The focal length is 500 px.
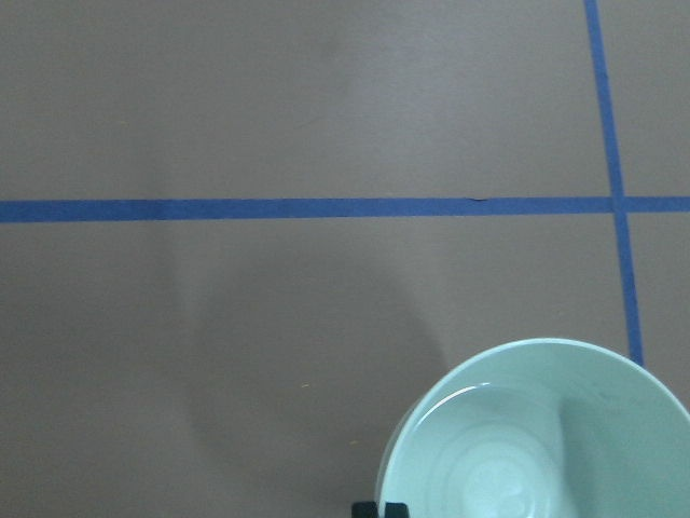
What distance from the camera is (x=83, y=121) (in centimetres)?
22.2

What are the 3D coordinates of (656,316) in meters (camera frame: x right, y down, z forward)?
(0.177, 0.032, 0.284)

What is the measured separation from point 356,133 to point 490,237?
0.089 metres

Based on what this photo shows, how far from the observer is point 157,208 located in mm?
225

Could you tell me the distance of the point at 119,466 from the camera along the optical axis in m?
0.210

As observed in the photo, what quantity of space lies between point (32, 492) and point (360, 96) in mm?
229

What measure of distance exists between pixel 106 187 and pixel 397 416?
0.559 feet

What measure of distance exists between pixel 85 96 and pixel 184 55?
4.9cm

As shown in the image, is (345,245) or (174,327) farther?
(345,245)

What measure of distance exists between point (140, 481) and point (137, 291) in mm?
80

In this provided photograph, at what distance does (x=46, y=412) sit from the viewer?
20.6 cm

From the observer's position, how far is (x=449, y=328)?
0.829ft

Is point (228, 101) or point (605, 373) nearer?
point (605, 373)

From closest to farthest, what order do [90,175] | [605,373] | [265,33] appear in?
[605,373], [90,175], [265,33]

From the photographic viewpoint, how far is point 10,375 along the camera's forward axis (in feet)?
0.670

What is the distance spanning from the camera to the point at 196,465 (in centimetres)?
21.7

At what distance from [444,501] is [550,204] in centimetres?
16.3

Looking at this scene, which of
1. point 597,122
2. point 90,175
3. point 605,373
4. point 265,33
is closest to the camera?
point 605,373

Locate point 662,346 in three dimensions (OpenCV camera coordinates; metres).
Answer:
(0.180, 0.049, 0.282)

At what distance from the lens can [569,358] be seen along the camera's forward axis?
0.195 m

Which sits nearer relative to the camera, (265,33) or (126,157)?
(126,157)

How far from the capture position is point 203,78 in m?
0.238

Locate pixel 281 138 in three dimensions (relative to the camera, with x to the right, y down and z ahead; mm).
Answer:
(-31, -60, 243)
